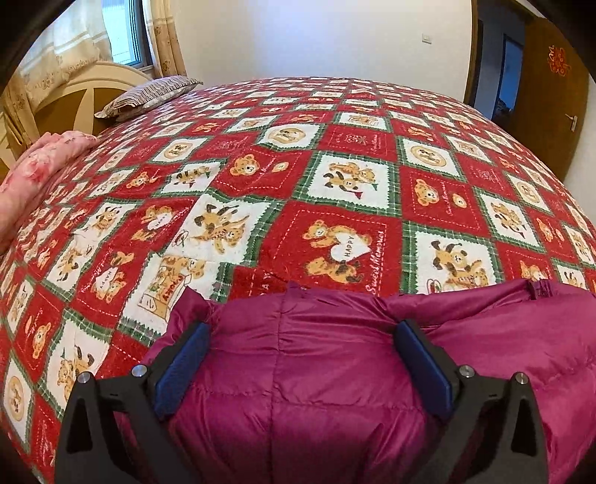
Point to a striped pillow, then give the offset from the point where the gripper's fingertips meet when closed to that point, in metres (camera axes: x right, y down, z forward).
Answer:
(148, 95), offset (-0.751, -0.829, 0.599)

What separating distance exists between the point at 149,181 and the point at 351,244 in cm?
27.2

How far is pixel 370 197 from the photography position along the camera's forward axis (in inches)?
7.34

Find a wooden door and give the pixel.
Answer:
(551, 104)

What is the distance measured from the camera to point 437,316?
0.109 meters

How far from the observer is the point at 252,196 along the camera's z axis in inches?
7.54

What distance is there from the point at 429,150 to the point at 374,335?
272mm

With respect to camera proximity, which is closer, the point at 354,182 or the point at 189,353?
the point at 189,353

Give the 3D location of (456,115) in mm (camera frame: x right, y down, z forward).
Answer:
(443, -398, 445)

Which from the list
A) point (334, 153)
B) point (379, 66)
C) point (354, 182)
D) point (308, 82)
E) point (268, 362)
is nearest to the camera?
point (268, 362)

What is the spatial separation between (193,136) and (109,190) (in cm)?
17.4

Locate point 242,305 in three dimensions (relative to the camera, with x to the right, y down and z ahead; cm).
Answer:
(-3.1, 2.7, 11.8)

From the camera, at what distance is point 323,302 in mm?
117

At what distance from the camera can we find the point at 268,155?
0.790 ft

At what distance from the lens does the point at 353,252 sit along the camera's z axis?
0.147 m

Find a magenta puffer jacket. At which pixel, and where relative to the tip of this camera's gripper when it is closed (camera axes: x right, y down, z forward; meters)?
(317, 372), offset (0.008, 0.016, -0.040)

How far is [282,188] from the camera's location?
0.196m

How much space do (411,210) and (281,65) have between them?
194.4cm

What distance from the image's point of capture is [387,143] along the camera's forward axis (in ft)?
0.836

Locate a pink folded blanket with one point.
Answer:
(41, 168)

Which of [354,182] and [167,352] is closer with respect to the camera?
[167,352]
